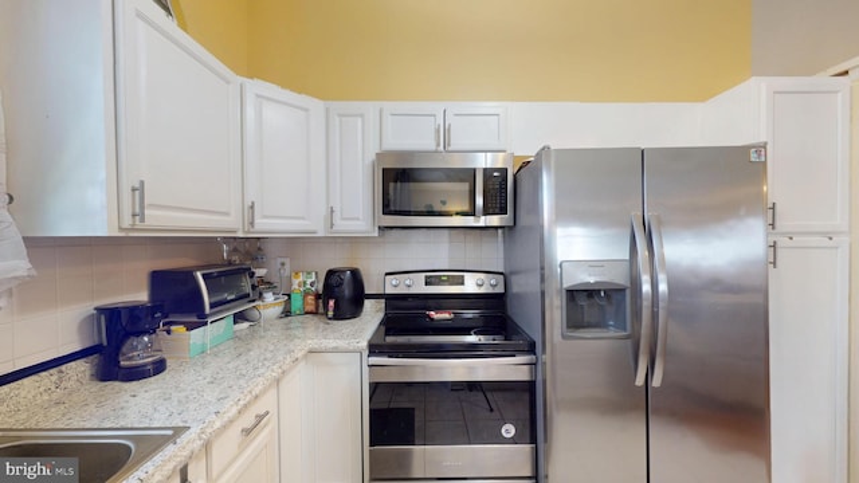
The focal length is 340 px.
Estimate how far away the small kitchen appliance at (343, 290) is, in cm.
184.6
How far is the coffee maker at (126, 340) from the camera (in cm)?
112.8
